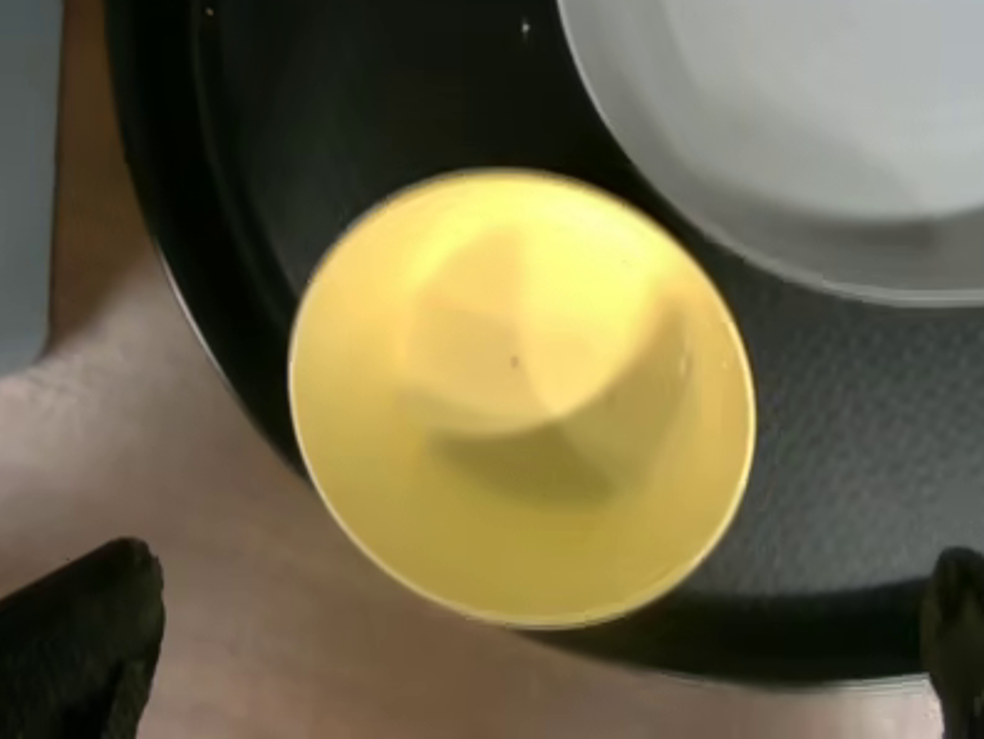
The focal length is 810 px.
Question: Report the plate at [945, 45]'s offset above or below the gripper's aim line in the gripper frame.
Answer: Up: 4.3 centimetres

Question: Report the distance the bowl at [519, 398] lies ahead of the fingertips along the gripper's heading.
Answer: 14.3 centimetres

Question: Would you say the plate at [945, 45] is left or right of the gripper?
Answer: Right

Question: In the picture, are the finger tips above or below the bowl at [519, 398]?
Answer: Below

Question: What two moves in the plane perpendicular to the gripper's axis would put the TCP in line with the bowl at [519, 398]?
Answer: Left: 0.7 centimetres / down: 6.4 centimetres

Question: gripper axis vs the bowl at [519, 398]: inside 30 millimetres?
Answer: No

